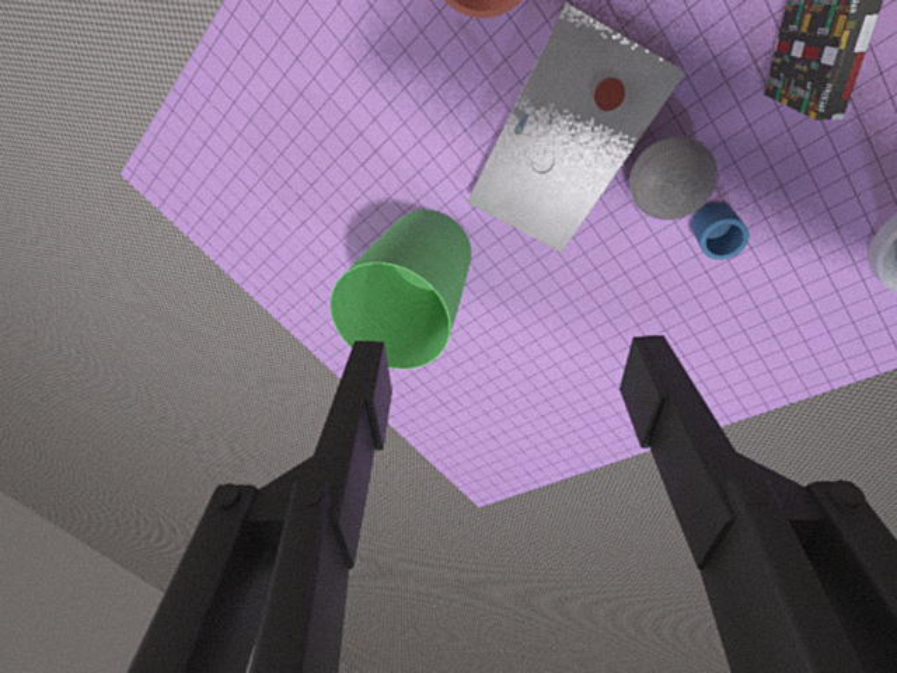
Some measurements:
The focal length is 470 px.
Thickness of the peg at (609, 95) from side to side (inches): 0.9
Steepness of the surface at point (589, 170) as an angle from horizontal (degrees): 0
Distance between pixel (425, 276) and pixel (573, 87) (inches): 7.6
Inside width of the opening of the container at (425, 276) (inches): 4.3
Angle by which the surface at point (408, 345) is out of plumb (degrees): 3
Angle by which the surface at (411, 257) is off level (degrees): 88
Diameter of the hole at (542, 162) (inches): 0.8
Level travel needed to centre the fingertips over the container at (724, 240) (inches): 7.1
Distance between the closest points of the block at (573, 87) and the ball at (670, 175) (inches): 0.3
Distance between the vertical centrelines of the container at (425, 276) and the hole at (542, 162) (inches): 6.2
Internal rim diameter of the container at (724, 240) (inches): 1.2
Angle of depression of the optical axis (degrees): 53
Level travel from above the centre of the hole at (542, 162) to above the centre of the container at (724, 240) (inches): 6.7
